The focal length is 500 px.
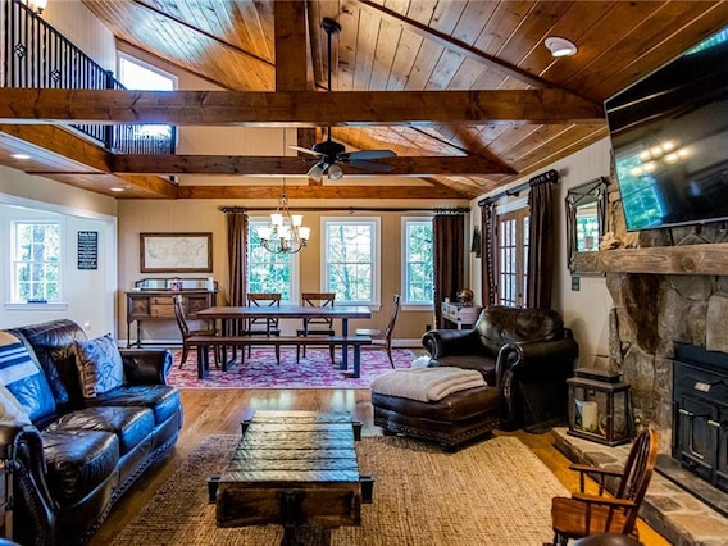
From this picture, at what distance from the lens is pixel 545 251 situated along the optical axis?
5.13m

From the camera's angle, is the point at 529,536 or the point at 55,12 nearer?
the point at 529,536

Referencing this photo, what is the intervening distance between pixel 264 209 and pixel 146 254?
2.11m

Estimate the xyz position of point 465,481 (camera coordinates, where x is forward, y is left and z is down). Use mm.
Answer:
(3231, -658, 1348)

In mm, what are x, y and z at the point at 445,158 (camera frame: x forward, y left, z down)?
(6022, -980, -1386)

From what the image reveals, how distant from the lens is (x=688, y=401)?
304cm

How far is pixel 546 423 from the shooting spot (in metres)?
4.30

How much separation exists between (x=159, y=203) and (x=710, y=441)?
7869mm

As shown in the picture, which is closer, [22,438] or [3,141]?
[22,438]

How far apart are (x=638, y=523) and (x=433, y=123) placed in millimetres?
2873

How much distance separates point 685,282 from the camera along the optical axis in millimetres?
3182

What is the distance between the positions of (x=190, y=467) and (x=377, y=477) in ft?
4.23

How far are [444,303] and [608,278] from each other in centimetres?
418

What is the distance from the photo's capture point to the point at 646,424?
3.50 m

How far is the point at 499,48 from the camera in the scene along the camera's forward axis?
3.50 meters

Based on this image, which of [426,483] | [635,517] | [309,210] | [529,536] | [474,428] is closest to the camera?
[635,517]

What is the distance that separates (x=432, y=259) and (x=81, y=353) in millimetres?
5908

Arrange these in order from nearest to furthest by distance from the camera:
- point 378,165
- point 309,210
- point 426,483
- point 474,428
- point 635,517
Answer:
point 635,517, point 426,483, point 474,428, point 378,165, point 309,210

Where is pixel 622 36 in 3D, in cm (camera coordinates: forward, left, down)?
(293, -150, -137)

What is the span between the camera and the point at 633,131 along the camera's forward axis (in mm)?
3071

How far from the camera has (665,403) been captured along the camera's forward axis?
3.28m

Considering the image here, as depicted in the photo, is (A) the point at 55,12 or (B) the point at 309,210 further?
(B) the point at 309,210

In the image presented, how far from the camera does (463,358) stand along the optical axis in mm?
4971
